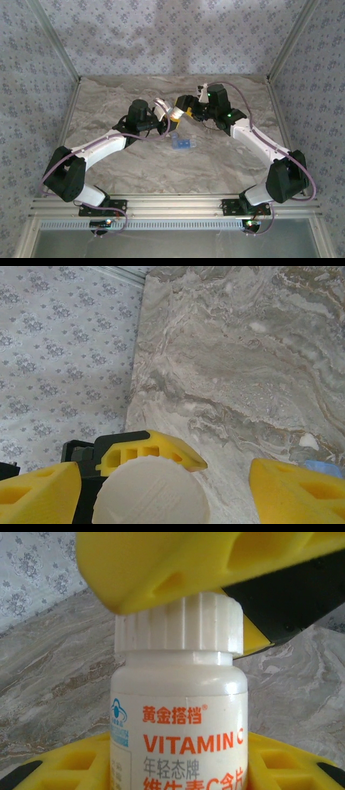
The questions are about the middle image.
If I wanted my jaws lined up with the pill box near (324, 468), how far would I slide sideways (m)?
0.175 m to the right
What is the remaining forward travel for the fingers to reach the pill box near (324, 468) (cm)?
about 11.1 cm
